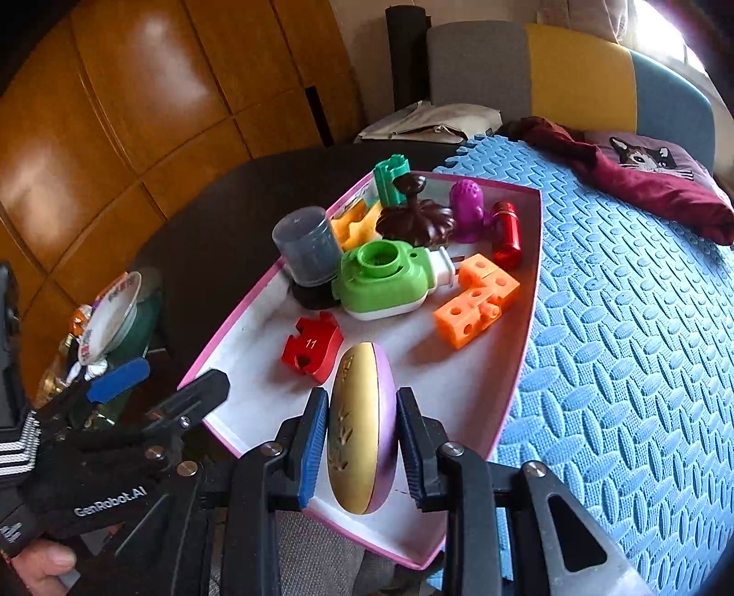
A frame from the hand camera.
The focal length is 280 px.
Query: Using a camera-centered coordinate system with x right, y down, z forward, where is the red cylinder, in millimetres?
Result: (115, -77, 196)
